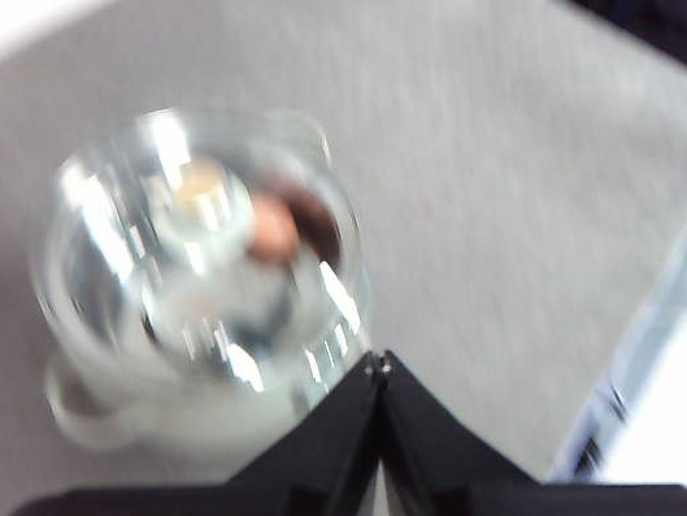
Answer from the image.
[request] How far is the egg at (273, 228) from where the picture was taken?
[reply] approx. 0.532 m
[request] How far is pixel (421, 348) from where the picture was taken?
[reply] approx. 0.568 m
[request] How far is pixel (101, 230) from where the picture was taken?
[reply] approx. 0.476 m
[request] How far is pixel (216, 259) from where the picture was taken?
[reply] approx. 0.418 m
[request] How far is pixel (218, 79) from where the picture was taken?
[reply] approx. 0.745 m
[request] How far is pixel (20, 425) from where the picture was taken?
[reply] approx. 0.511 m
